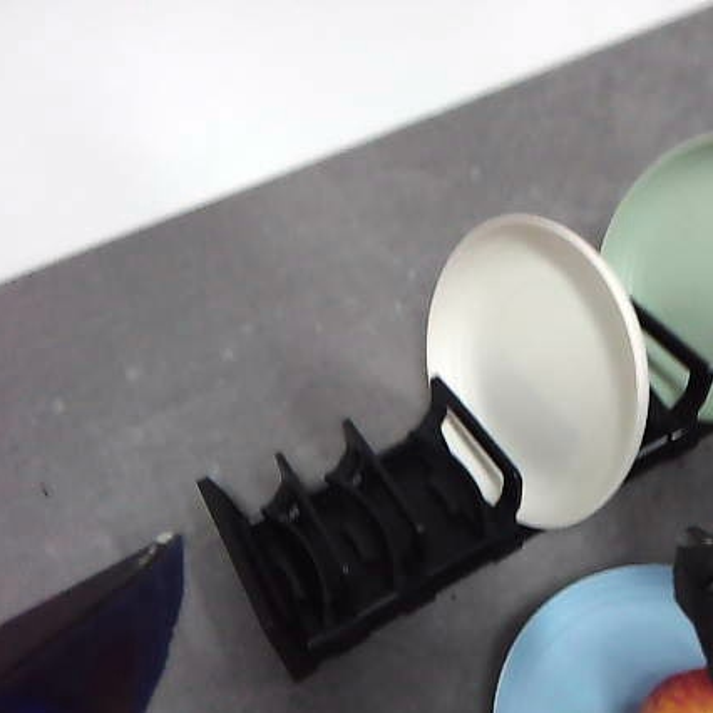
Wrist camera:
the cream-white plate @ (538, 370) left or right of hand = right
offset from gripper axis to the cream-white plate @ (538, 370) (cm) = 6.9 right, 8.3 down
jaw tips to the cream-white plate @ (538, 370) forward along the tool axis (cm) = 36.1
